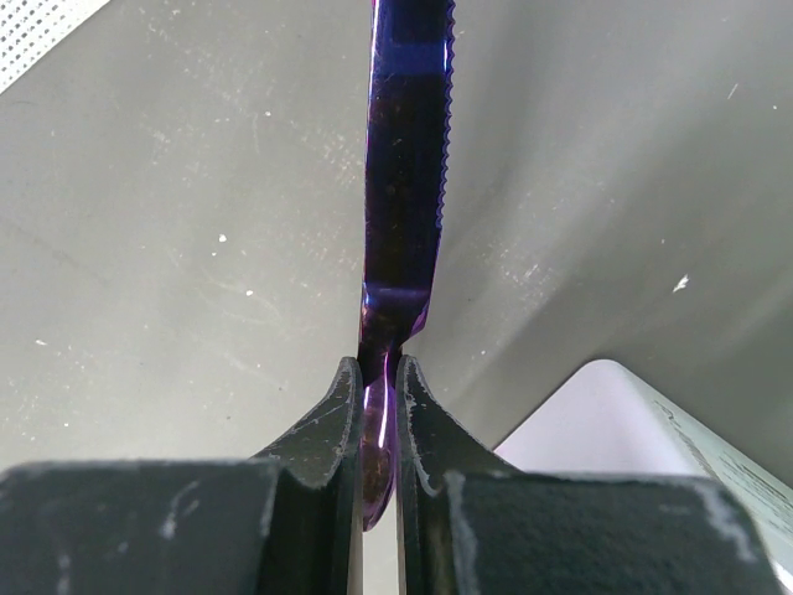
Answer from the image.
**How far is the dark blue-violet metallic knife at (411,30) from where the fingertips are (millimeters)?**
91 millimeters

